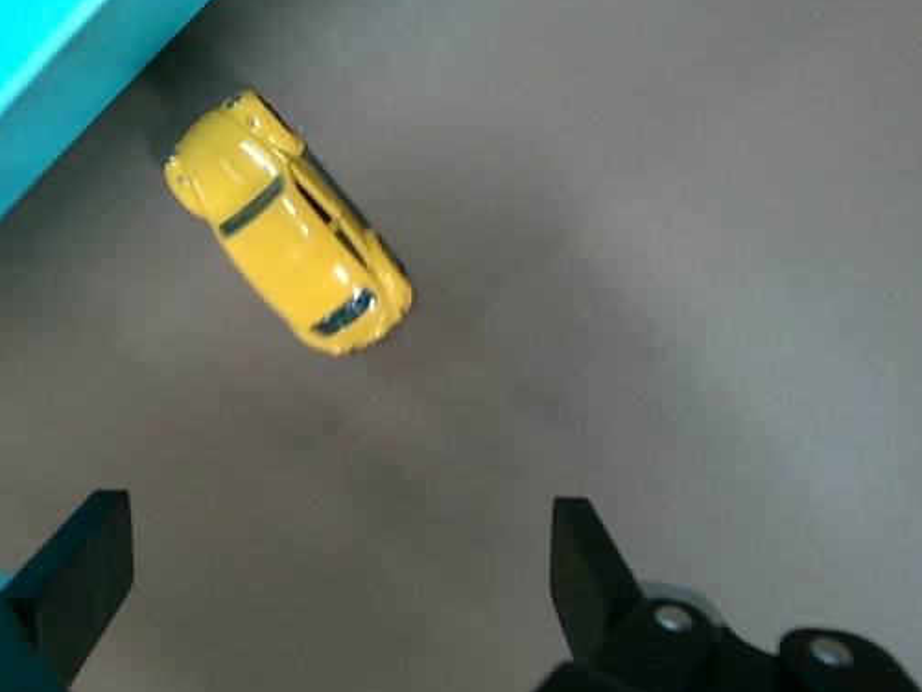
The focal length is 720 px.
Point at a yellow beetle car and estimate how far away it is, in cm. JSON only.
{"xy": [240, 170], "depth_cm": 25.7}
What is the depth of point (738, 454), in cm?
30.3
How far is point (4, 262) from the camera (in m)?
0.292
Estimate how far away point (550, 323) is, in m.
0.291
